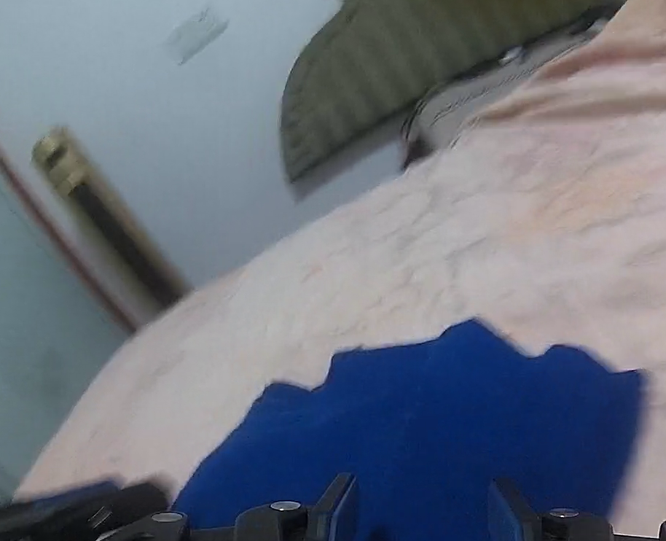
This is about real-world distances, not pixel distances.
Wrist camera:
A straight line from the point at (x=345, y=152) to the point at (x=645, y=38) would be 1.10 m long.
The camera sees the point at (x=645, y=38) at a depth of 0.46 m.
The depth of the point at (x=345, y=152) minus the depth of the point at (x=186, y=393) comes out to 0.99 m.
The vector from the point at (x=106, y=308) to the point at (x=38, y=34) has a length of 0.96 m.
The point at (x=106, y=308) is at a depth of 1.73 m.
The range from the camera to the point at (x=393, y=125) is 1.48 m.
